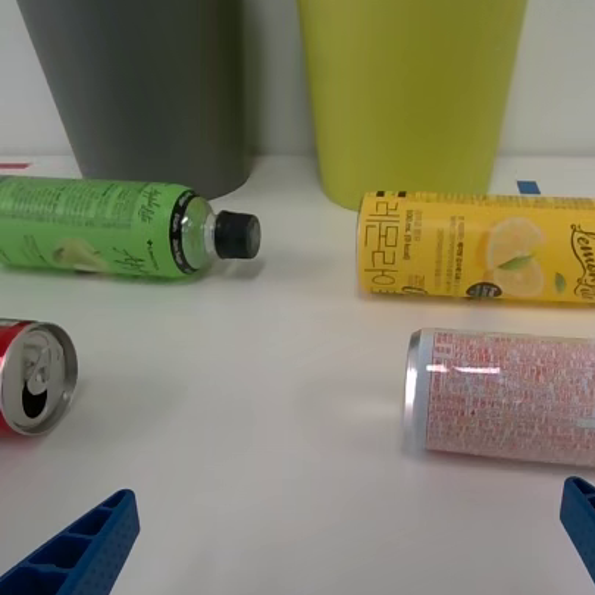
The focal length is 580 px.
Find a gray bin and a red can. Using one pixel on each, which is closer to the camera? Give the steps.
Gray bin: pixel (141, 24), depth ≈ 43.2 cm
Red can: pixel (31, 376), depth ≈ 26.1 cm
Compare the depths: 26.1 < 43.2
Closer: red can
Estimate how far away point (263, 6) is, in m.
0.568
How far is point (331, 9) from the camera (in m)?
0.415
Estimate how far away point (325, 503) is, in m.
0.236
